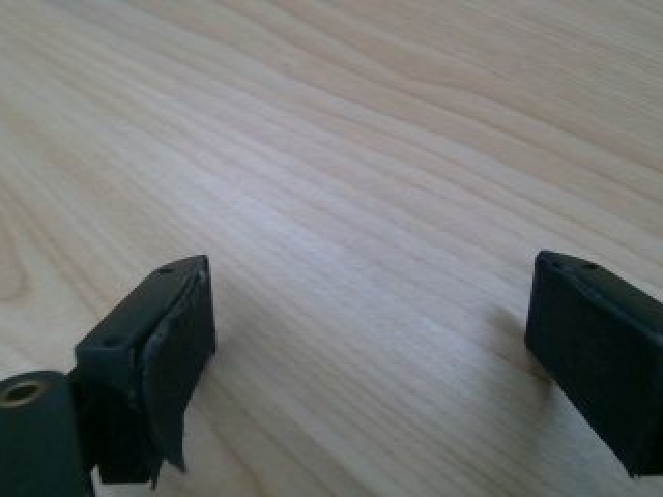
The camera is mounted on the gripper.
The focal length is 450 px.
Input: What is the direct line distance between the spot at pixel <235, 230> and the spot at pixel <533, 54>? In mm, please. Roughly is fine. Spell it out.
Output: one hundred twenty millimetres
Input: What is the direct line distance between the spot at pixel <266, 243> and the spot at pixel <473, 206>? In mm, please. Roughly is fine. Spell it out.
Output: fifty-eight millimetres
Input: What is the direct line distance between the spot at pixel <210, 239> and the spot at pixel <516, 466>? In mm, please. Roughly is fine. Spell it out.
Output: ninety millimetres
